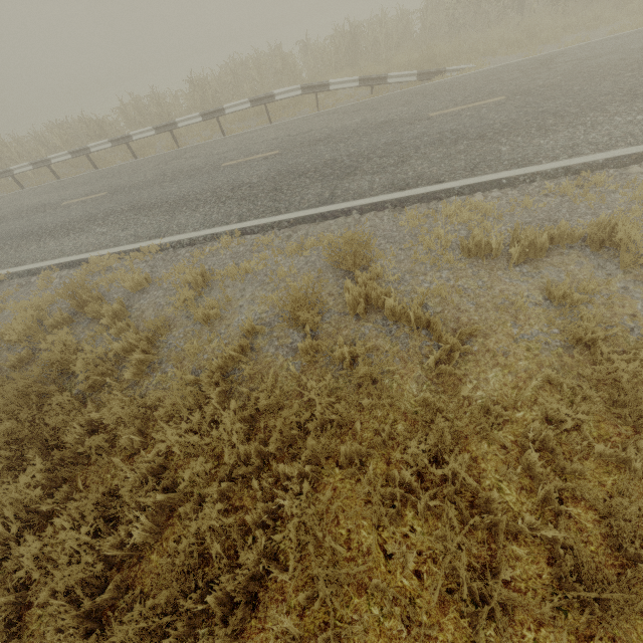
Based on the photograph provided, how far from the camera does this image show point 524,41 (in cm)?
1141

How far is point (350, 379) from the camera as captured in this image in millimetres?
3873

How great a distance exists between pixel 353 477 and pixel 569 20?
16945 mm

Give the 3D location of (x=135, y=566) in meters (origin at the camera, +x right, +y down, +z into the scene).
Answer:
(-1.80, 2.36, 3.11)

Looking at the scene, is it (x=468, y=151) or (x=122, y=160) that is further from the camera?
(x=122, y=160)

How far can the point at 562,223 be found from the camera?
4.31m

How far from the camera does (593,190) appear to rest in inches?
199

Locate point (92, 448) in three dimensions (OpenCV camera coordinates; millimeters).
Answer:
(-2770, 1540, 3896)

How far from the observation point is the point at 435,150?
683 cm

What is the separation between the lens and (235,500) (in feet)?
10.8

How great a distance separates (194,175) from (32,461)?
821 cm

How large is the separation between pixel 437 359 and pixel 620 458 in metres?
1.69

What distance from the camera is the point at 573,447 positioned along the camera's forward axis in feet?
9.47

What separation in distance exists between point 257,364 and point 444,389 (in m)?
2.35

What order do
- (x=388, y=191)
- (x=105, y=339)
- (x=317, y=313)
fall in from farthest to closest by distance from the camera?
(x=388, y=191), (x=105, y=339), (x=317, y=313)

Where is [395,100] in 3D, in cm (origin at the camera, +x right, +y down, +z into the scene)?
(228, -681, 992)

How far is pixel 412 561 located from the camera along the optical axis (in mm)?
2639

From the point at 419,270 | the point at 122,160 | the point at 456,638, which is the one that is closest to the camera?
the point at 456,638

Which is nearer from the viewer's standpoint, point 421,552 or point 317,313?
point 421,552

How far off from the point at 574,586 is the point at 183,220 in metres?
8.41

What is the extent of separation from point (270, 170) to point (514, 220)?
19.3 feet

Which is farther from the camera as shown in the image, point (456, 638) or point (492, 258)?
point (492, 258)
